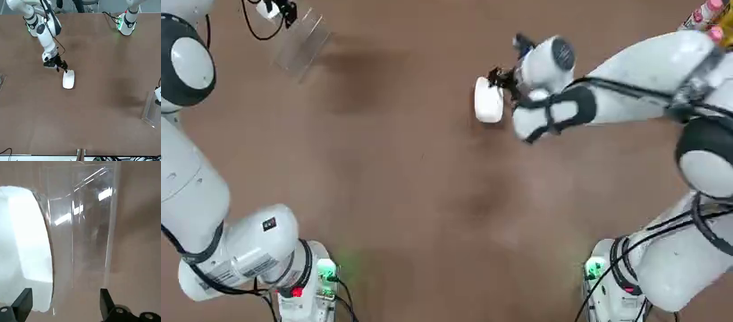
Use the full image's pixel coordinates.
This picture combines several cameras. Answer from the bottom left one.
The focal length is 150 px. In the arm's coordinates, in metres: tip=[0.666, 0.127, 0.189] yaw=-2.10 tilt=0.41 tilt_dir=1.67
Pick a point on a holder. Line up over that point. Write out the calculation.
Holder: at (10, 247)
Spot straight below the gripper: (99, 241)
Error right in the picture: about -0.116 m
Error up in the picture: about 0.019 m (as if seen from straight overhead; perspective puts the point's pixel below the landing spot)
Picture right, in the arm's axes = (cos(yaw), sin(yaw)) = (cos(-2.10), sin(-2.10)) = (-0.505, -0.863)
Picture up, in the arm's axes = (-sin(yaw), cos(yaw)) = (0.863, -0.505)
Move = error right * picture right + error up * picture up = -0.116 * (-0.505, -0.863) + 0.019 * (0.863, -0.505) = (0.075, 0.091) m
New position = tip + move = (0.666, 0.127) + (0.075, 0.091) = (0.741, 0.218) m
Length of the move = sqrt(0.075^2 + 0.091^2) = 0.118 m
Lined up to begin with (within 0.02 m)? 0.118 >= 0.02, so no
